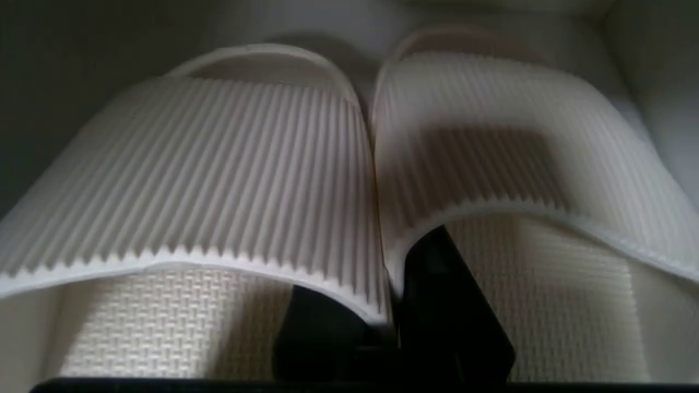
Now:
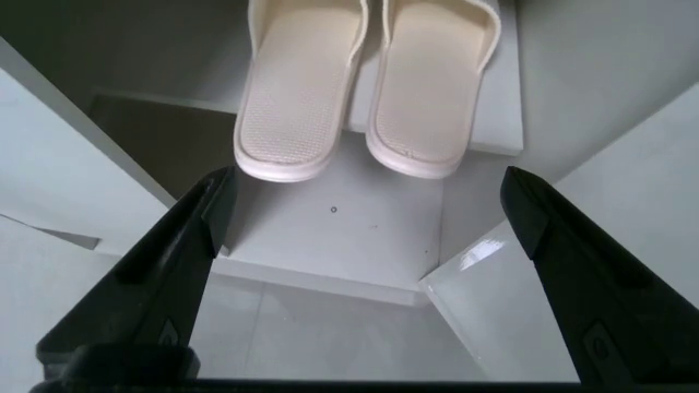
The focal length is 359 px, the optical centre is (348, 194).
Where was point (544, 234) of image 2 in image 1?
on the gripper
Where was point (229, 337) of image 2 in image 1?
out of view
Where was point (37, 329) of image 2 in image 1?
out of view
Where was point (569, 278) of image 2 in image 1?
on the gripper
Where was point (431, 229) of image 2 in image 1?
out of view
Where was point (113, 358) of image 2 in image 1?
on the gripper
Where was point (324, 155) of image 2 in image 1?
out of view
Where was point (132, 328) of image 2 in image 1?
on the gripper
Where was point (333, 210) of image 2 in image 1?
out of view
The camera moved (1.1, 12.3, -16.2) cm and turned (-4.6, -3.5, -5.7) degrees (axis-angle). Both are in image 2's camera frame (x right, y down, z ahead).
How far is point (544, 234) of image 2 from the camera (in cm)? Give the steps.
Same point in image 1: it moves with the camera, so can't triangulate
Estimated depth ~ 10.1 cm
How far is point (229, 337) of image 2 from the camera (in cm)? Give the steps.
Same point in image 1: out of view, so can't triangulate
Estimated depth ~ 56.2 cm
